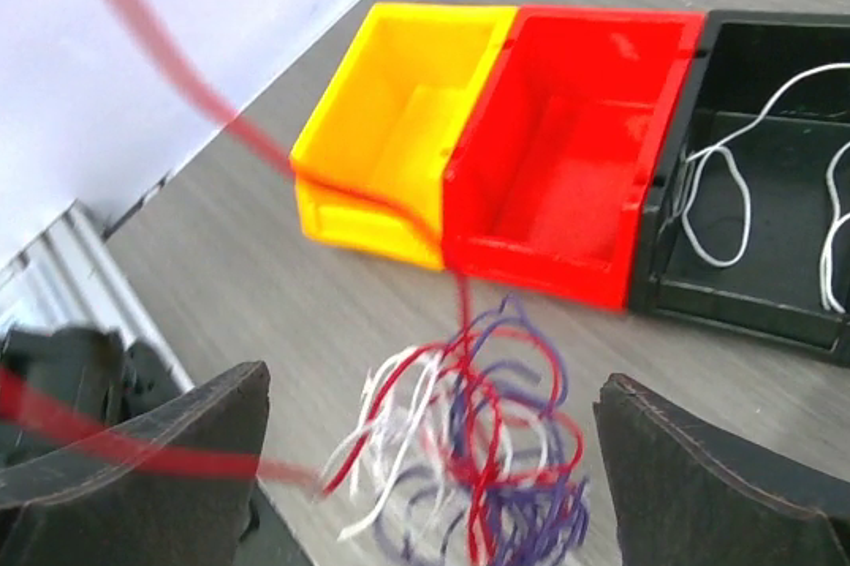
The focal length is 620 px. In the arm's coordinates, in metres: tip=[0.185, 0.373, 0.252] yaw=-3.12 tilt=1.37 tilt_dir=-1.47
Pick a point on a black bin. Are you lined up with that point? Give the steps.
Black bin: pixel (789, 177)
Going straight down, the gripper lands at: (579, 527)
Error right in the picture ≈ 0.149 m
Error up in the picture ≈ 0.200 m
Picture right, in the arm's axes = (cos(yaw), sin(yaw)) = (cos(-3.12), sin(-3.12)) = (-1.000, -0.022)
Picture up, in the arm's axes = (-sin(yaw), cos(yaw)) = (0.022, -1.000)
Move = error right × picture right + error up × picture up = 0.149 × (-1.000, -0.022) + 0.200 × (0.022, -1.000) = (-0.145, -0.203) m
New position = tip + move = (0.185, 0.373) + (-0.145, -0.203) = (0.040, 0.170) m
Length of the move = √((-0.145)² + (-0.203)²) = 0.249 m
Lined up (within 0.02 m)? 0.249 ≥ 0.02, so no
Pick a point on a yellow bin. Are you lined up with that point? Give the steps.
Yellow bin: pixel (380, 136)
Going straight down, the gripper lands at: (579, 527)
Error right in the picture ≈ -0.125 m
Error up in the picture ≈ 0.298 m
Picture right, in the arm's axes = (cos(yaw), sin(yaw)) = (cos(-3.12), sin(-3.12)) = (-1.000, -0.022)
Picture up, in the arm's axes = (-sin(yaw), cos(yaw)) = (0.022, -1.000)
Move = error right × picture right + error up × picture up = -0.125 × (-1.000, -0.022) + 0.298 × (0.022, -1.000) = (0.132, -0.295) m
New position = tip + move = (0.185, 0.373) + (0.132, -0.295) = (0.317, 0.078) m
Length of the move = √(0.132² + (-0.295)²) = 0.323 m
Lined up (within 0.02 m)? 0.323 ≥ 0.02, so no
